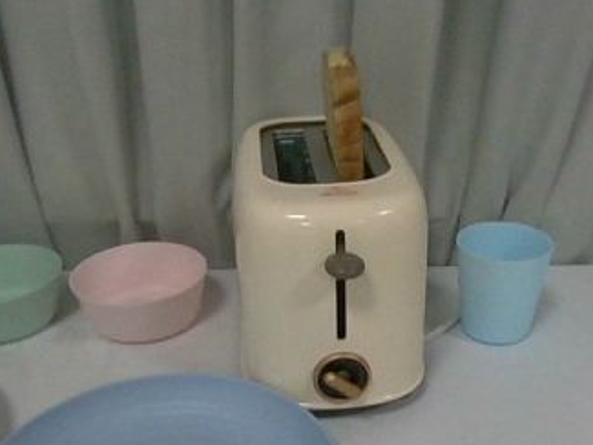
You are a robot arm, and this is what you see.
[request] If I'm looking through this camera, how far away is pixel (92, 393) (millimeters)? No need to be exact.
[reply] Approximately 506 mm
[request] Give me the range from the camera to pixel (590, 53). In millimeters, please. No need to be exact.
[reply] Approximately 608 mm
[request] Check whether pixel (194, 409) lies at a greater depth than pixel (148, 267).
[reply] Nope
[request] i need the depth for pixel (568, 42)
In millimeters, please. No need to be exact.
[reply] Approximately 603 mm
